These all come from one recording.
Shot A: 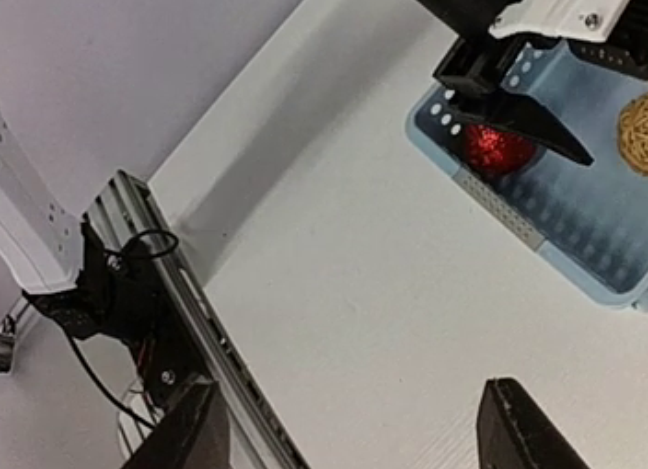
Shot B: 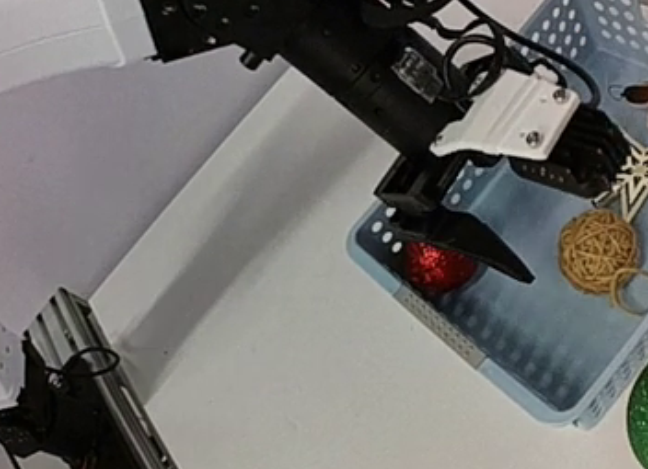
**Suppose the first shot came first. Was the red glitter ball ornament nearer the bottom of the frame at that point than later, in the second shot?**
no

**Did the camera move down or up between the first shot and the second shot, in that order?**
up

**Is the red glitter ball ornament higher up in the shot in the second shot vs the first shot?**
no

